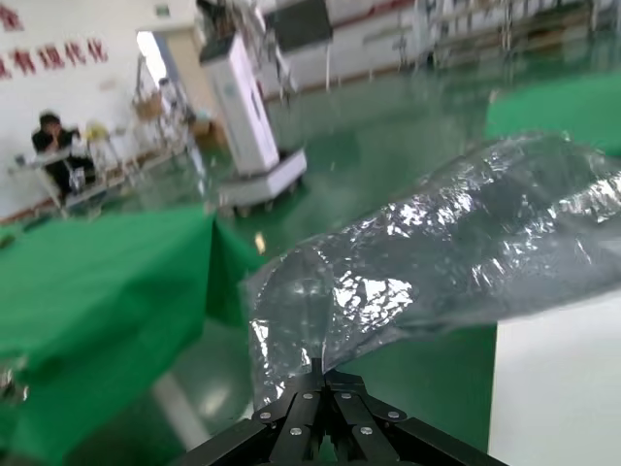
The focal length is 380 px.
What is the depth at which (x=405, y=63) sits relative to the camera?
660.4 cm

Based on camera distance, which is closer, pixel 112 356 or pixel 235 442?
pixel 235 442

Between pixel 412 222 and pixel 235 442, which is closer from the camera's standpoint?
pixel 235 442

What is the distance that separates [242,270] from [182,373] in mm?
942

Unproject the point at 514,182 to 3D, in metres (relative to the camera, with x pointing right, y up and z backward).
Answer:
(0.109, 0.026, -0.200)

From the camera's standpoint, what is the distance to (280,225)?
8.615 ft

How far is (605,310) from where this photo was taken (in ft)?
1.592

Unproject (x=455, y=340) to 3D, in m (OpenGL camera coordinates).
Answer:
(0.510, -0.376, -1.308)

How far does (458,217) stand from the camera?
0.641 feet

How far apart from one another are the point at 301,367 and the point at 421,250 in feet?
0.266

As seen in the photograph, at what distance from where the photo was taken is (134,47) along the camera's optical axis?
6.109 meters

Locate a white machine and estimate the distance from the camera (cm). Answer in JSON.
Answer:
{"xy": [246, 116], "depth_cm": 267.9}

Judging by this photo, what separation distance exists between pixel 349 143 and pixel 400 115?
0.901 m

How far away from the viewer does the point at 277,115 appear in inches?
251.61

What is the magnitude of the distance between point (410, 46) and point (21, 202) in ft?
20.584

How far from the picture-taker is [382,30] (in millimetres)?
6482

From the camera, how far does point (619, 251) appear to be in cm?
17.8

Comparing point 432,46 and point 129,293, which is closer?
point 129,293

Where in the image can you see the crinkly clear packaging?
(436, 243)
